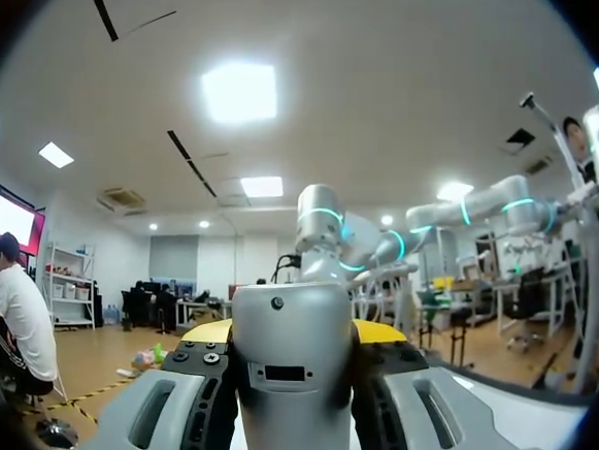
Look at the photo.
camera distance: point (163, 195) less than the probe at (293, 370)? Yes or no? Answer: No.
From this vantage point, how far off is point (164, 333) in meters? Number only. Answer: 3.56
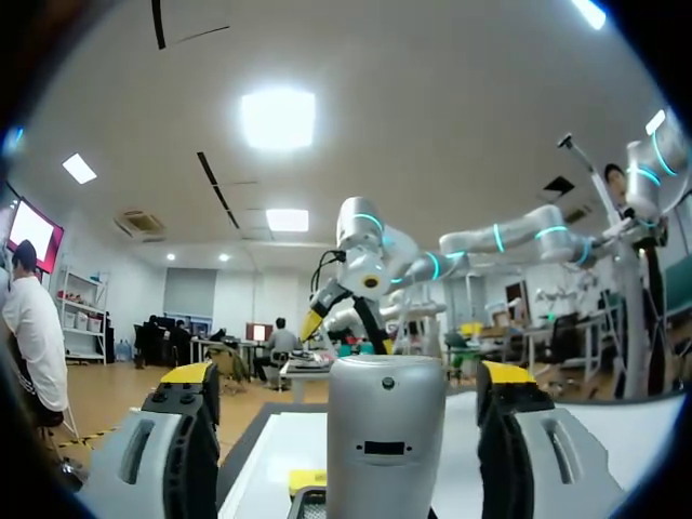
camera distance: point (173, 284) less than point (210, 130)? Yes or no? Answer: No.
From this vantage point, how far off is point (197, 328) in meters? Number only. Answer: 4.12
